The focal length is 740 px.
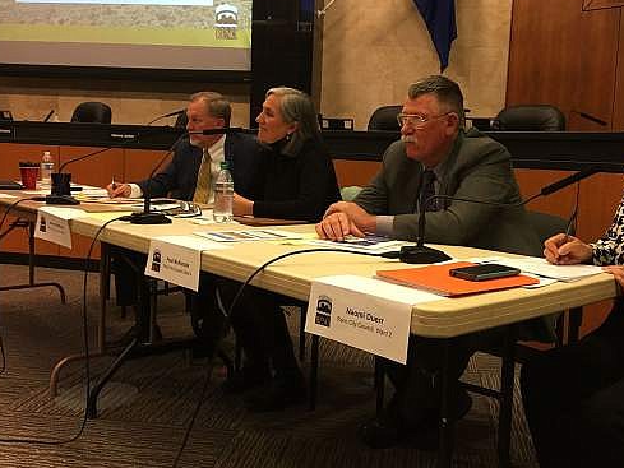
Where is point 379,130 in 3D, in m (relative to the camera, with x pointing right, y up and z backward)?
(0.38, 0.59, -4.20)

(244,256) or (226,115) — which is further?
(226,115)

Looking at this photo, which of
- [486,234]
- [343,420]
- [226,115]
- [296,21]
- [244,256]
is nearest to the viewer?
[244,256]

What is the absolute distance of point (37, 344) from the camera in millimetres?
3205

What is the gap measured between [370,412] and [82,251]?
2854 mm

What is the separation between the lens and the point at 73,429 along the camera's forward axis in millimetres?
2298

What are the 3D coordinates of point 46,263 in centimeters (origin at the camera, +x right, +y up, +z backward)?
(-171, -19, -489)

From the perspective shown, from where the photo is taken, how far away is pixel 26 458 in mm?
2086

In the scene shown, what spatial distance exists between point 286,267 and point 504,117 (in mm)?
3085

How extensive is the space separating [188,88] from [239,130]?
3.99m

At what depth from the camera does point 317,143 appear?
268 centimetres

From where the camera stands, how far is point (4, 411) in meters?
2.43

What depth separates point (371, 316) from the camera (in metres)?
1.16

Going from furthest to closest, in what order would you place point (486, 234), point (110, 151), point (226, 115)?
1. point (110, 151)
2. point (226, 115)
3. point (486, 234)

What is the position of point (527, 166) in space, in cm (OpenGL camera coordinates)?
(96, 30, -326)

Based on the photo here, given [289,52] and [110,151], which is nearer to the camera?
[110,151]

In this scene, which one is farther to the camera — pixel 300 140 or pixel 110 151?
pixel 110 151

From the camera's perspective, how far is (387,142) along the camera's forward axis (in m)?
3.98

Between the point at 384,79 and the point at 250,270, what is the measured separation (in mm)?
4937

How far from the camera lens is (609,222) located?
114 inches

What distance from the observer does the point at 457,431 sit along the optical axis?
2347 mm

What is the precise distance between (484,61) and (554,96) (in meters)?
0.69

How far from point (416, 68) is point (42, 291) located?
3.44 meters
